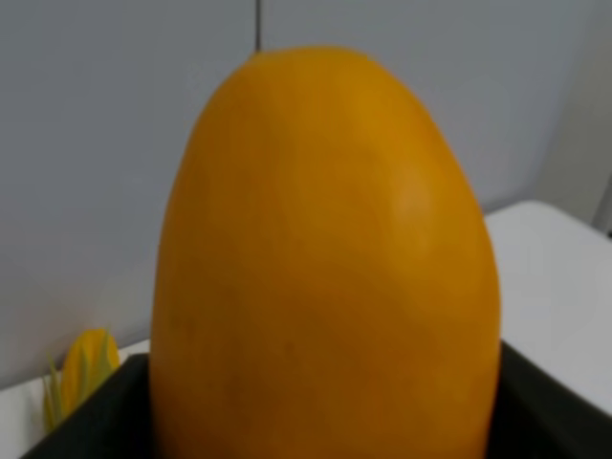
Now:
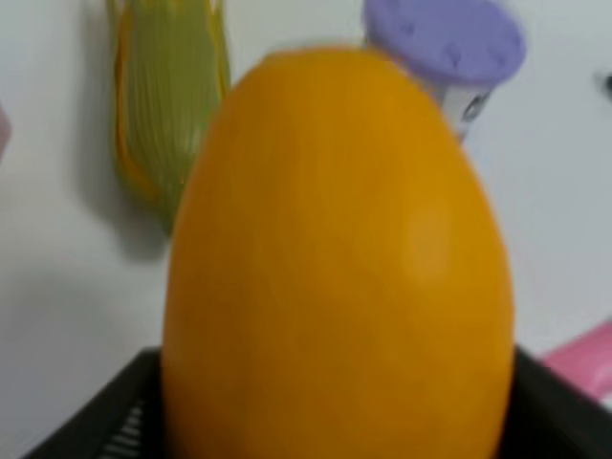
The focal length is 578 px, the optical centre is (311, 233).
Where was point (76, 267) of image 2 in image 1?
out of view
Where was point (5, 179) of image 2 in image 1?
out of view
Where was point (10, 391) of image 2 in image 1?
out of view
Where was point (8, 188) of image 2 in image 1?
out of view
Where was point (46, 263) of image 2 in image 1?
out of view
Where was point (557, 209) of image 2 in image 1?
out of view
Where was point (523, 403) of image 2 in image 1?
on the gripper
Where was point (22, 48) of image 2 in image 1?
out of view
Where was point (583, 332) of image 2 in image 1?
out of view
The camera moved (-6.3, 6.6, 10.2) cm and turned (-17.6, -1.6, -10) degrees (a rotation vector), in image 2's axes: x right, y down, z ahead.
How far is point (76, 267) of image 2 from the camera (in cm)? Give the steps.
In image 1: out of view, so can't triangulate
Estimated depth ≈ 18.7 cm
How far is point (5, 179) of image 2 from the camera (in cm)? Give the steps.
In image 1: out of view, so can't triangulate
Estimated depth ≈ 20.1 cm
